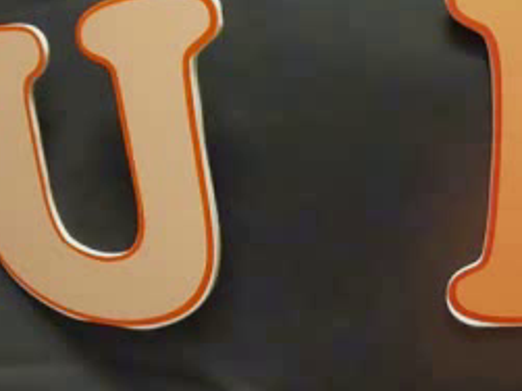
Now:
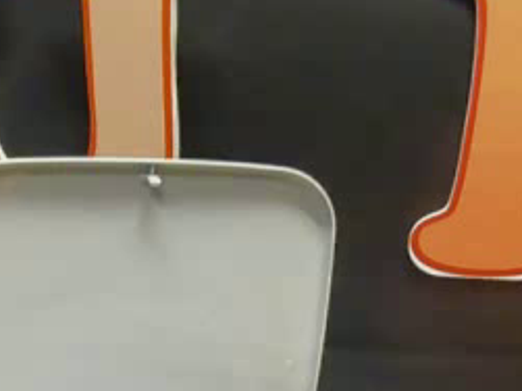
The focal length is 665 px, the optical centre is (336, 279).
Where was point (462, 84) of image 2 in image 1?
[484, 135]
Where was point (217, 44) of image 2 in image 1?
[246, 118]
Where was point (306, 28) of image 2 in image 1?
[329, 94]
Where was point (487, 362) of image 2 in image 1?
out of view
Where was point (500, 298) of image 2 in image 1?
out of view
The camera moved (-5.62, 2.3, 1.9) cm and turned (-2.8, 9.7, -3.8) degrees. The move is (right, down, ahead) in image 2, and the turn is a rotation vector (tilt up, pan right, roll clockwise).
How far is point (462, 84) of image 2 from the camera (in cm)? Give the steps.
Same point in image 1: (484, 135)
Lens distortion: too large to triangulate
Estimated depth ~ 49.3 cm
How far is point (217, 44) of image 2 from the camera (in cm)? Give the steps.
Same point in image 1: (246, 118)
Lens distortion: too large to triangulate
Estimated depth ~ 47.8 cm
